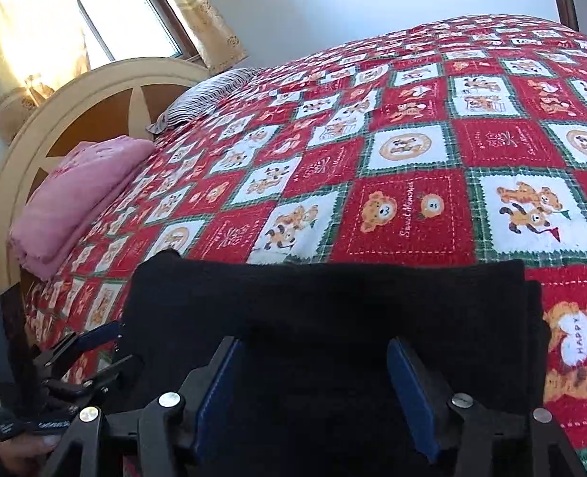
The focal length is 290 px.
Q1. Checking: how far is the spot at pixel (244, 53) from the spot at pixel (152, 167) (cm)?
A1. It comes to 135.6 centimeters.

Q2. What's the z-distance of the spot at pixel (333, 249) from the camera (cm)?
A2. Close to 20.0 centimeters.

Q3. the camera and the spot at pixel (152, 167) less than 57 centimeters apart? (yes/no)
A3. no

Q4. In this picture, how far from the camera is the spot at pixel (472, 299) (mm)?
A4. 114 millimeters.

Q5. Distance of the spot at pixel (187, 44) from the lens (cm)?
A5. Depth: 158.8 centimeters.

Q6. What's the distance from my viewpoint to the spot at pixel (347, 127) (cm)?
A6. Its depth is about 35.6 centimeters.

